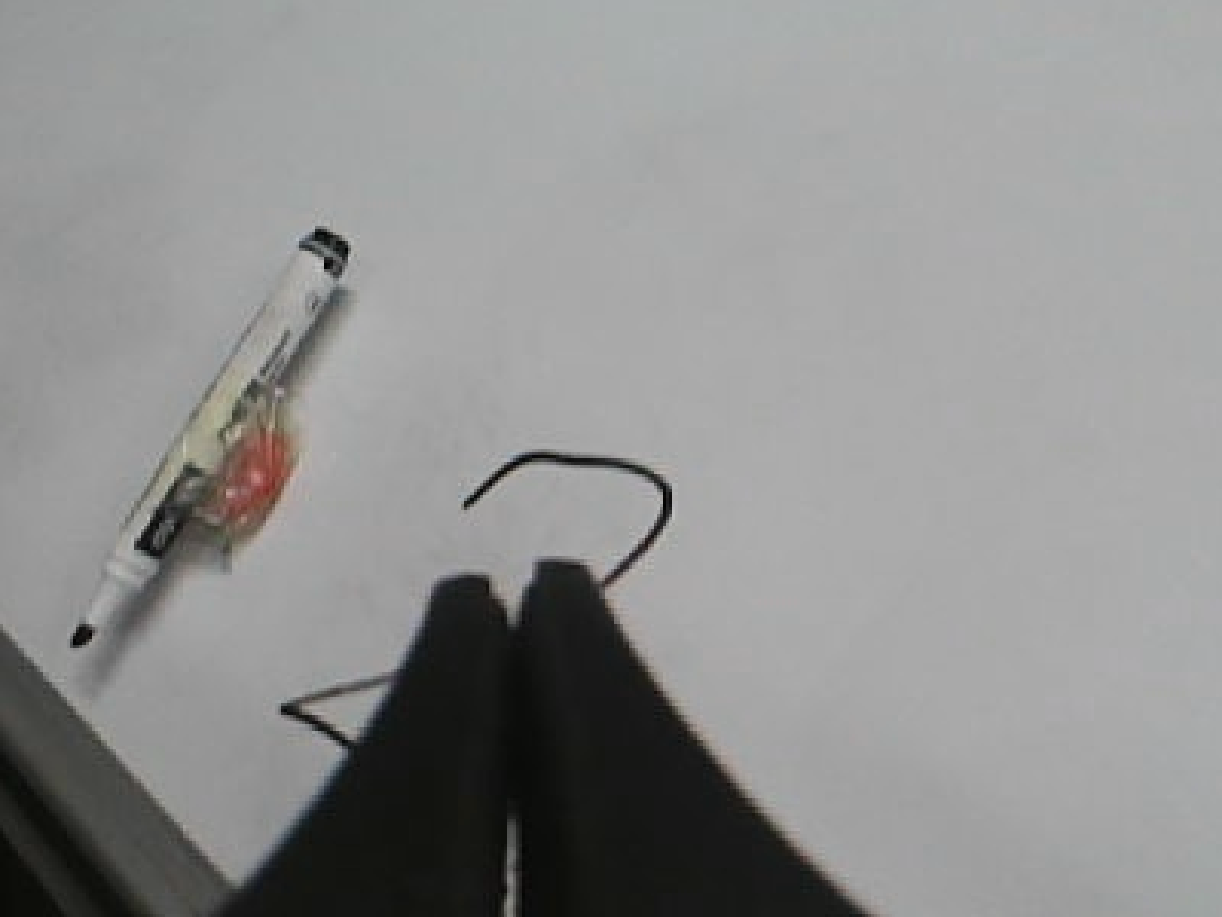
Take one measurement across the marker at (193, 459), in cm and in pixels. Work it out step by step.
True span ~ 13.3 cm
Edge pixels: (74, 646), (337, 237)
Apparent span = sqrt((337 - 74)**2 + (646 - 237)**2) = 486 px
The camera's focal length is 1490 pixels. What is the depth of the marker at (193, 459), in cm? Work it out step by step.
Depth = focal length * true span / apparent span = 1490 * 13.3 / 486 = 40.8 cm
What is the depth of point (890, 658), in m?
0.32
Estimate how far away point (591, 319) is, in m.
0.41
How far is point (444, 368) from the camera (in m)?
0.42
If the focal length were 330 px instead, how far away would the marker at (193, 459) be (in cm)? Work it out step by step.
Depth = focal length * true span / apparent span = 330 * 13.3 / 486 = 9.0 cm
